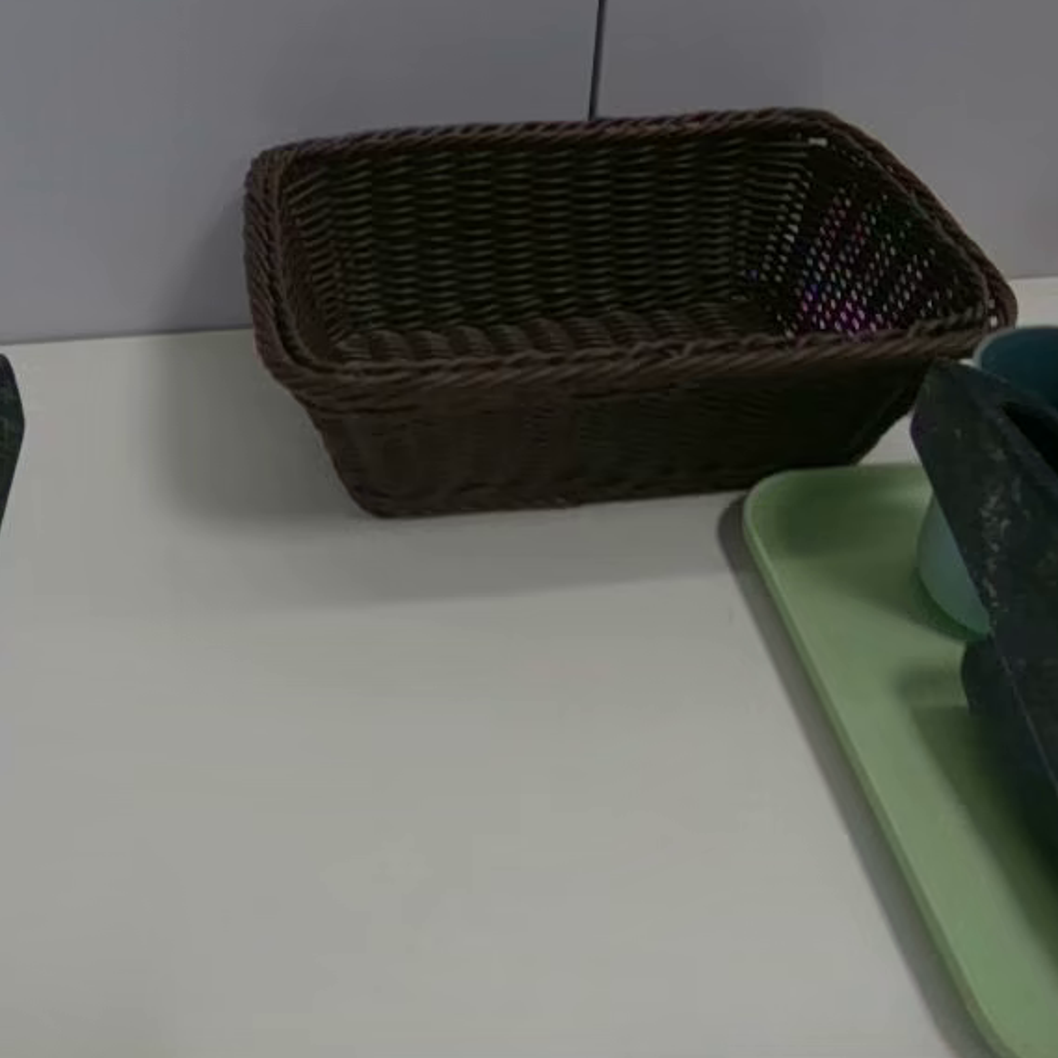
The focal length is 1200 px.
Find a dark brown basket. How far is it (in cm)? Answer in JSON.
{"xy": [595, 304], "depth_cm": 62.1}
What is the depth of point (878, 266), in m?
0.538
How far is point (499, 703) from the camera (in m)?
0.438
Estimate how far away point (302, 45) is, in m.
0.554
